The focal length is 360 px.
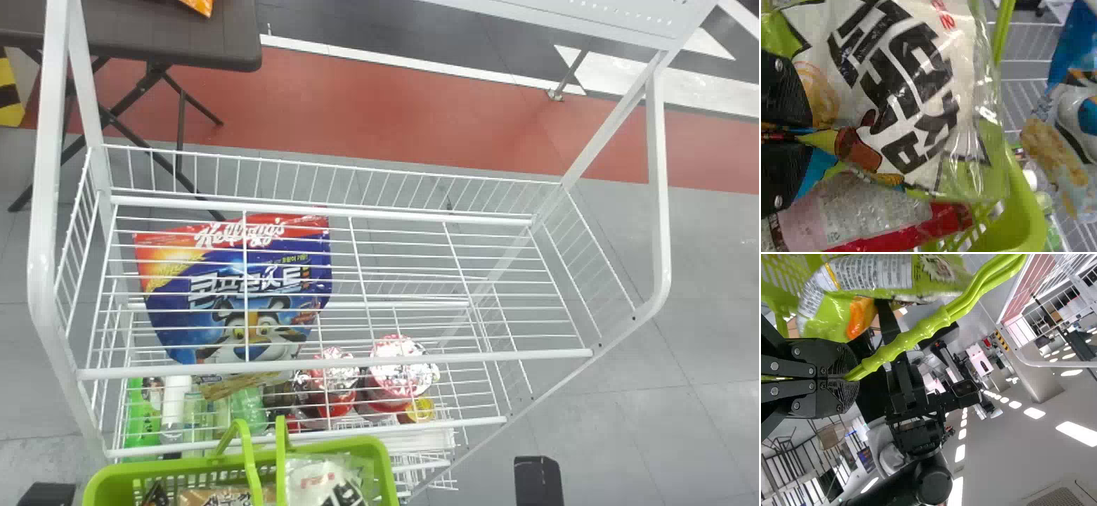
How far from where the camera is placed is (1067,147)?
1.463ft

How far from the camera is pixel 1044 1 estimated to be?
6.990 feet

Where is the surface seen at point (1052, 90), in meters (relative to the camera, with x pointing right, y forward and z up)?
(0.166, 0.475, 0.047)

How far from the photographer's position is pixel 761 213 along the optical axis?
13.0cm

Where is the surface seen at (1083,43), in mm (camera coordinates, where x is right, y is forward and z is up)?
(189, 436, 102)

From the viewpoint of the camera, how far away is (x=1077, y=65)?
44.3 cm

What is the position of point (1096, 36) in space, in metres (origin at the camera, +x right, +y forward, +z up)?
(0.198, 0.420, 0.106)

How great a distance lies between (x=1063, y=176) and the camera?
45.5 centimetres

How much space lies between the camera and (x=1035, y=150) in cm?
50.0

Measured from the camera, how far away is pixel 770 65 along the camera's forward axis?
13.7 cm

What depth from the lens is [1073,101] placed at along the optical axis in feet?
1.445

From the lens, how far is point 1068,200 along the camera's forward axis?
1.499ft
